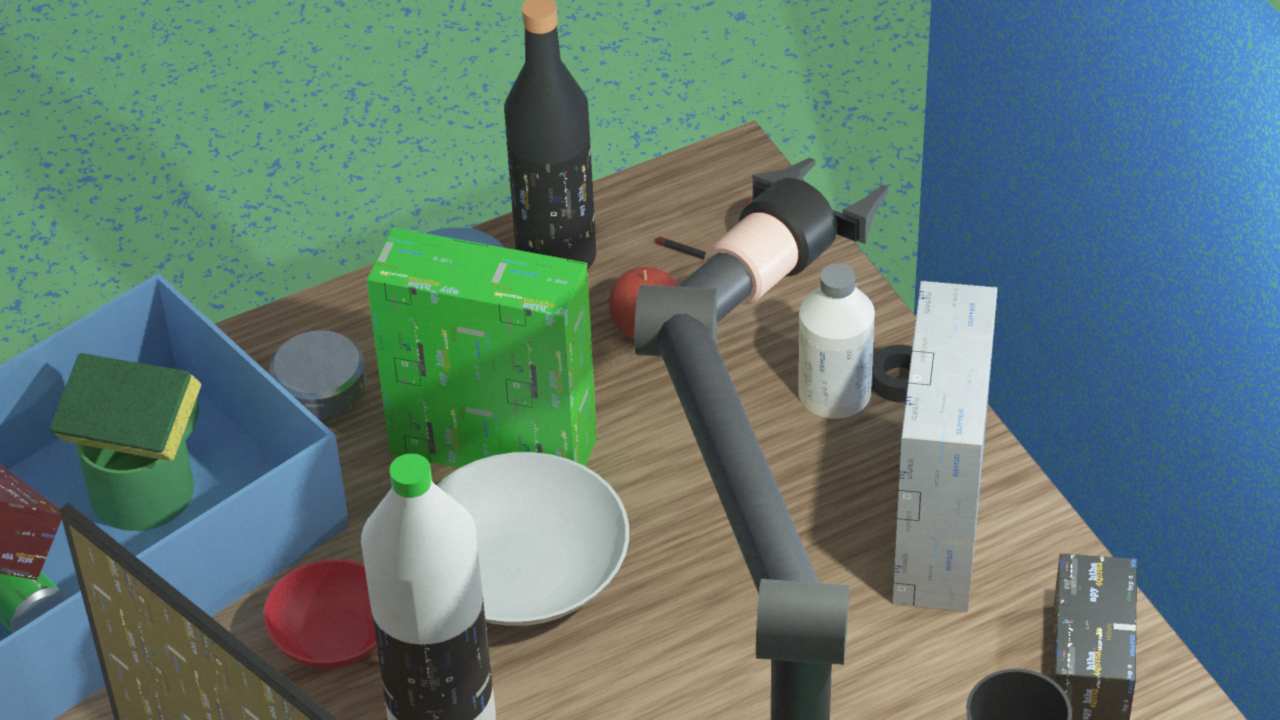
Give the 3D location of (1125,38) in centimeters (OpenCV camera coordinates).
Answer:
(42.8, -28.3, 263.6)

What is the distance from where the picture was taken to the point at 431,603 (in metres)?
2.277

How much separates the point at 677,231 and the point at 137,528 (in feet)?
1.948

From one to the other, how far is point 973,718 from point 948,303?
34.6cm

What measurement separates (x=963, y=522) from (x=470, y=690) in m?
0.422

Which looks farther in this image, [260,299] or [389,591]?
[260,299]

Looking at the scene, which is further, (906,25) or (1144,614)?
(906,25)

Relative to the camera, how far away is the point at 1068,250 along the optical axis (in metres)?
2.889

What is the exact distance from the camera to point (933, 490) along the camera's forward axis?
240.8cm

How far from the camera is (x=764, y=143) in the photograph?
2.917m

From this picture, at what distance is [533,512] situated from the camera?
2.592 m

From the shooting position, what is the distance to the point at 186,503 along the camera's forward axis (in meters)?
2.612

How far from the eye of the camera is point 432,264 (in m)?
2.502

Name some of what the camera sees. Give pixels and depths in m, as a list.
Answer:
- bottle [836, 346]: 2.600 m
- sponge [125, 406]: 2.536 m

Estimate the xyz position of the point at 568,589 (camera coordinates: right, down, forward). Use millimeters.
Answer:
(-61, 195, 2537)

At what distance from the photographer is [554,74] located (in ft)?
8.665

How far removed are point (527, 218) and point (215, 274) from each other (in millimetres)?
1098

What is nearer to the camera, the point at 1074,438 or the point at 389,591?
the point at 389,591
